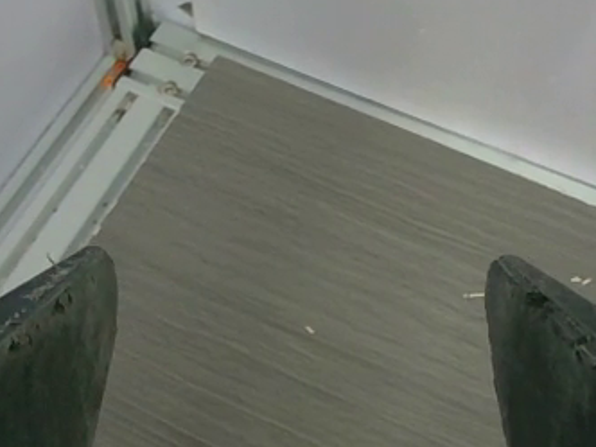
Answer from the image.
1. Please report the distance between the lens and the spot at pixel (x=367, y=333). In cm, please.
45.6cm
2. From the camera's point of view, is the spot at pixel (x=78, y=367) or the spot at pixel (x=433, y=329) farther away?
the spot at pixel (x=433, y=329)
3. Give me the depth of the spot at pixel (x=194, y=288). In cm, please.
46.5cm
